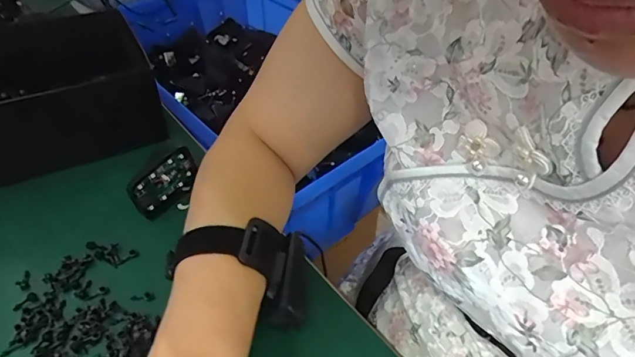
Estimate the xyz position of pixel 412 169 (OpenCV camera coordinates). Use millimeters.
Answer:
(53, -5, 236)

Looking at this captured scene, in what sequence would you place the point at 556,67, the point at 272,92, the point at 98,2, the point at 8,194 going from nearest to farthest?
the point at 556,67
the point at 272,92
the point at 8,194
the point at 98,2

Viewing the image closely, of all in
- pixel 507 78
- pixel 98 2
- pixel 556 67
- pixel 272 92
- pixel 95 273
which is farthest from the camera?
pixel 98 2

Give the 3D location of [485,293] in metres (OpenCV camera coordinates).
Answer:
(0.089, 0.061, 0.223)

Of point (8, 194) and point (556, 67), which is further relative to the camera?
point (8, 194)

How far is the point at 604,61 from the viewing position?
11.4 cm

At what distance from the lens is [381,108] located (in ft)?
0.827

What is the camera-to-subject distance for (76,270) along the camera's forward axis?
0.350 meters

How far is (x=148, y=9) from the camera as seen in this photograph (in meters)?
0.776

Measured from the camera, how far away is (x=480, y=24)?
0.204 metres

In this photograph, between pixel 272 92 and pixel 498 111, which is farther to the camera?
pixel 272 92

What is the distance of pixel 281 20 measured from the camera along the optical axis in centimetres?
95.1

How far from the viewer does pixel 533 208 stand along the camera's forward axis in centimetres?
21.4

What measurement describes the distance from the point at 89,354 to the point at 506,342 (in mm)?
277

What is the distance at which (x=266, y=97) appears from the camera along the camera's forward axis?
32.5 cm

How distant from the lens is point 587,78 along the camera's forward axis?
0.167 meters

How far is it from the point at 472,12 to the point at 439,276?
14.6cm

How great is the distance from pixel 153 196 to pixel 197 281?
0.529ft

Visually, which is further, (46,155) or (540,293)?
(46,155)

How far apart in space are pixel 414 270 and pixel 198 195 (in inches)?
7.71

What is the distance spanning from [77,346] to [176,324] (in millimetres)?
117

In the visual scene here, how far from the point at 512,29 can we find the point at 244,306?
8.12 inches

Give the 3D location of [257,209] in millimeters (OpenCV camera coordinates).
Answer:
(-47, 24, 328)
